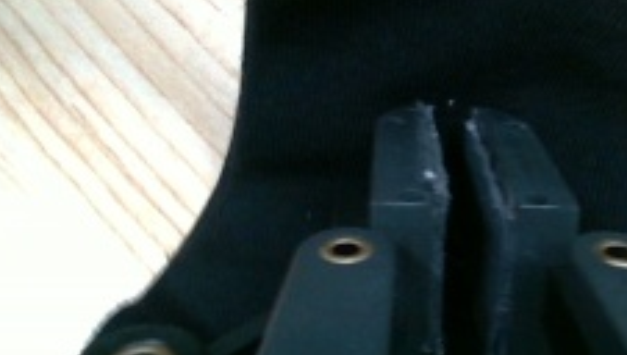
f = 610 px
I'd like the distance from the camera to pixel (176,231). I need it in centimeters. 11.1 cm
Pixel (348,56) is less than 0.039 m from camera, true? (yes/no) no
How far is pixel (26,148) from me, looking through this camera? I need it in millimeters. 132 mm
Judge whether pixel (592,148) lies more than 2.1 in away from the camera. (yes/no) yes
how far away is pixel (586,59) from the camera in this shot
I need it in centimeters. 8.8 cm
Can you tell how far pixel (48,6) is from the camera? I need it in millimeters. 149 mm
